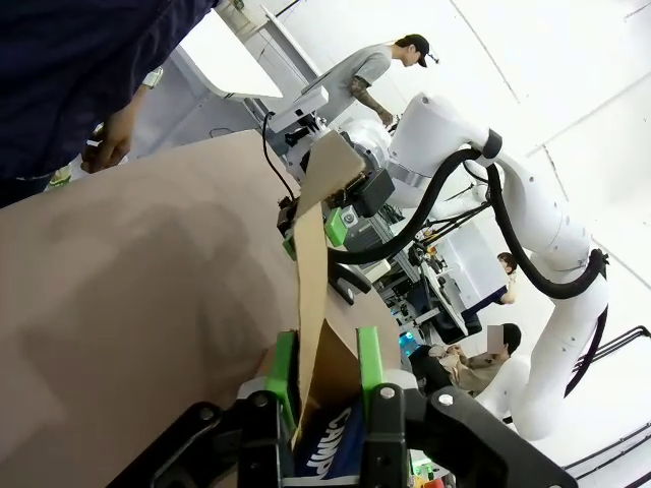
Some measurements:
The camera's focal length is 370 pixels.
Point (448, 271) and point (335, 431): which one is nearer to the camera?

point (335, 431)

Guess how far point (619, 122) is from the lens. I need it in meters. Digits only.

3.004

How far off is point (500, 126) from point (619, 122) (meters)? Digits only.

1.515

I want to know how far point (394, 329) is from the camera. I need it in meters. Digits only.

0.867

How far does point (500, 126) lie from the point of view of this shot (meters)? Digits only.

3.426

